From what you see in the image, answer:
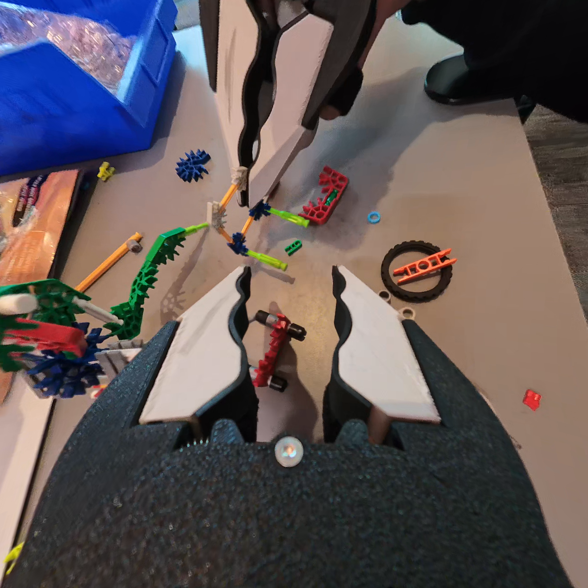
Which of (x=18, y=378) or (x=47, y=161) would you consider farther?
(x=47, y=161)

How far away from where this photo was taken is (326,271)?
0.624 ft

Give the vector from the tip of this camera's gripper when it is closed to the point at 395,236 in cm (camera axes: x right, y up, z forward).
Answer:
(7.7, 2.8, 3.7)

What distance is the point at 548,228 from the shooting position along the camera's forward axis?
0.552 ft

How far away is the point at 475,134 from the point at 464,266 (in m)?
0.120

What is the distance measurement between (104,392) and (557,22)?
0.313m

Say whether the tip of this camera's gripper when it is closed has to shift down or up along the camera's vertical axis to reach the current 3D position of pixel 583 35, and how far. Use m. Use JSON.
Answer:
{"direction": "up", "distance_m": 0.152}

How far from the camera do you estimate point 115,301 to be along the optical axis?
0.220 meters

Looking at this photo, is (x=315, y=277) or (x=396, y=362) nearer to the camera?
(x=396, y=362)

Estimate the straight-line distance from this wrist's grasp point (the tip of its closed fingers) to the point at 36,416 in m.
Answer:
0.237

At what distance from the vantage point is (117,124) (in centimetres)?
24.6

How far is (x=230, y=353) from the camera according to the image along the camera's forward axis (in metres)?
0.079

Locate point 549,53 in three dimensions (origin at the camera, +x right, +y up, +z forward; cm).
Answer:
(17.9, 16.8, 17.2)

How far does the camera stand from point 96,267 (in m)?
0.238

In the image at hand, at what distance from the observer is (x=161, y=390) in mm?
68

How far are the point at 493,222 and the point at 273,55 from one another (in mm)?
176

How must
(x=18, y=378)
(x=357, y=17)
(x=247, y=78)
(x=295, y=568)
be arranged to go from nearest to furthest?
(x=295, y=568)
(x=357, y=17)
(x=247, y=78)
(x=18, y=378)

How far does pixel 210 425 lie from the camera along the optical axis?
0.065m

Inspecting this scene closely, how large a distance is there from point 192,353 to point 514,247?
0.210 meters

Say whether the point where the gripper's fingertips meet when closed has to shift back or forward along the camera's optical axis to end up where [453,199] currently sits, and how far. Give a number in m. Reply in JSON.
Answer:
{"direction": "forward", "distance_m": 0.037}

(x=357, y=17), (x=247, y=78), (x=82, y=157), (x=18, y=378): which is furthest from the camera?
(x=82, y=157)

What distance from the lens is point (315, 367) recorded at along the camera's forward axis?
6.65 inches

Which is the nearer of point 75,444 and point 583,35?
point 75,444

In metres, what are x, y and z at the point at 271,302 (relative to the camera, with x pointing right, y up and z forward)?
(-0.018, -0.007, 0.191)

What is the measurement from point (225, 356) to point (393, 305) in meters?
0.132

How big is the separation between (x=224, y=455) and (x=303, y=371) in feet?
0.402

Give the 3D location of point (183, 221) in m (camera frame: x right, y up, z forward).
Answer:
(-0.105, 0.069, 0.235)
